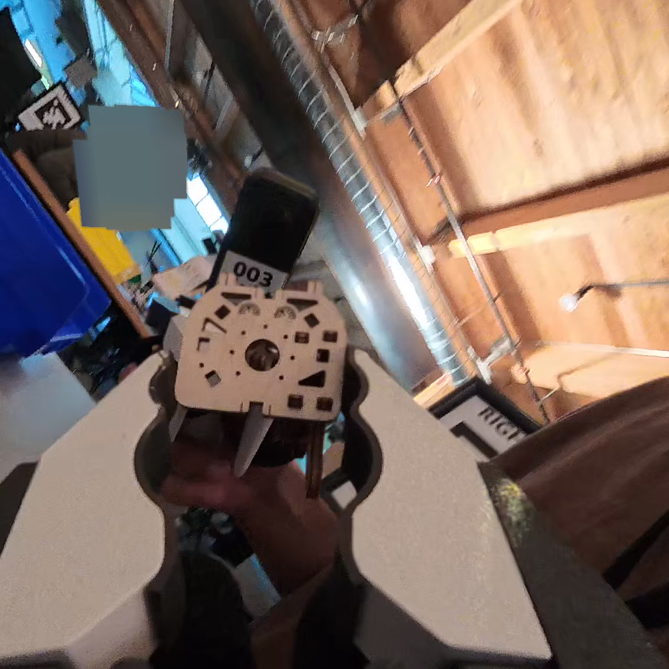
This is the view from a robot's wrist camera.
I want to know how far the wooden model near x=259, y=360 is from the camera.
(A) 0.4 feet
(B) 0.2 feet
A
Distance from point x=575, y=356 to the wooden model near x=259, y=360?
(A) 14.5 feet
(B) 22.9 feet
A
Could you estimate how far point x=87, y=442 is from the camera?
(A) 0.3 feet
(B) 0.4 feet
A
Guess how far point x=575, y=356 is from the lens.
(A) 13.6 feet
(B) 7.2 feet
A
Tell me how far into the scene point x=355, y=189 sits, measured from the camera.
(A) 79.0 feet
(B) 24.4 feet
(C) 13.6 feet
(D) 43.9 feet
C
Which is closer to the camera if you compare point x=370, y=261 and point x=542, y=213?
(A) point x=542, y=213
(B) point x=370, y=261
A
Depth of point x=519, y=108 from the viewer?
(A) 7.6 feet
(B) 4.9 feet
(C) 11.7 feet
C
Point x=87, y=442 is how far from point x=519, y=108?
(A) 5.1 feet
(B) 3.2 feet
(C) 12.9 feet
(D) 8.1 feet
C
